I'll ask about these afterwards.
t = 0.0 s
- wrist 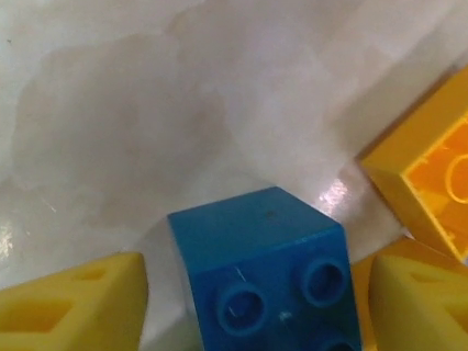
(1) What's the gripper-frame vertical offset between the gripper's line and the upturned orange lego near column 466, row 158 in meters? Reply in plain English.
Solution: It's 0.012 m up.
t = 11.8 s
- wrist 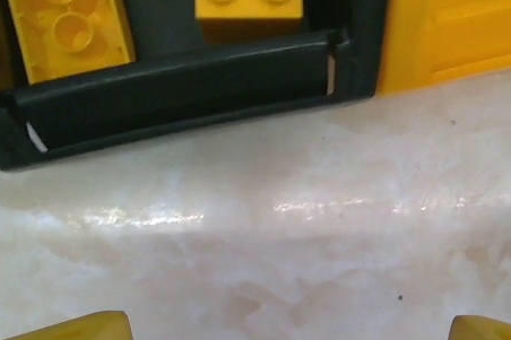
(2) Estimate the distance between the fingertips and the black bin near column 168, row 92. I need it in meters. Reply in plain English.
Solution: roughly 0.077 m
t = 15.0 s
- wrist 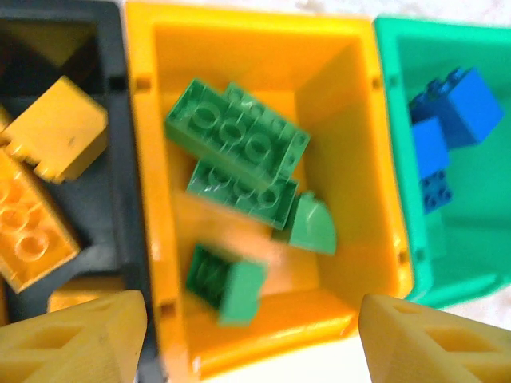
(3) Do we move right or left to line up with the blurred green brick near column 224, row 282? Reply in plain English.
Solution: Left!
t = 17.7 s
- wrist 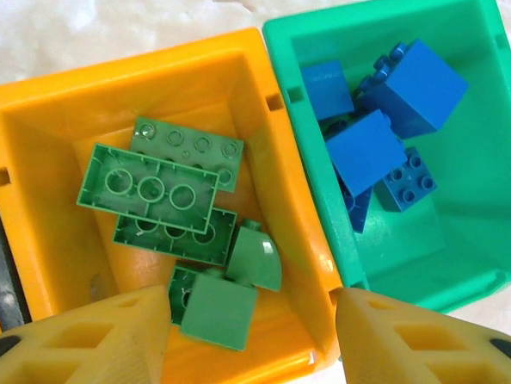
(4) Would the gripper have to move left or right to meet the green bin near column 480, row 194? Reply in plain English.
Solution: It's right for the green bin near column 480, row 194.
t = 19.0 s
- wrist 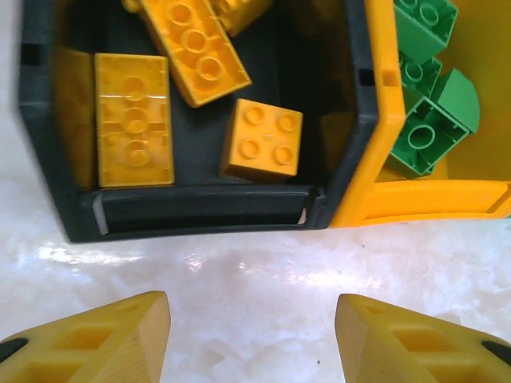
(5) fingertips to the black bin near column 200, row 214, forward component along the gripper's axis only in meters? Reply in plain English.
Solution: About 0.051 m along the axis.
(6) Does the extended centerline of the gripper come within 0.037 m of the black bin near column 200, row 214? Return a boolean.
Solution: true
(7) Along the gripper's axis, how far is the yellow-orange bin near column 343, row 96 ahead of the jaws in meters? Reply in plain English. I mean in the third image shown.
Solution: About 0.112 m, forward only.
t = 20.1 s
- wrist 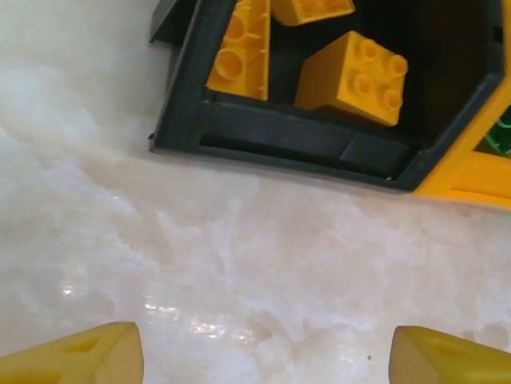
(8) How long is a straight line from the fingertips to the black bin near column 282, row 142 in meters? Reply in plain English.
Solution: Estimated at 0.097 m.
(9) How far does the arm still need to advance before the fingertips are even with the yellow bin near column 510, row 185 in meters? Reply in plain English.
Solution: Looks like 0.139 m.
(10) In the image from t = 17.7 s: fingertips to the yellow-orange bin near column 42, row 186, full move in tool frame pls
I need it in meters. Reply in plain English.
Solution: To get to the yellow-orange bin near column 42, row 186: 0.091 m to the left, 0.006 m up and 0.059 m forward.
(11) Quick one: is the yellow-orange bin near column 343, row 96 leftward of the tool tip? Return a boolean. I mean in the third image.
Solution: false
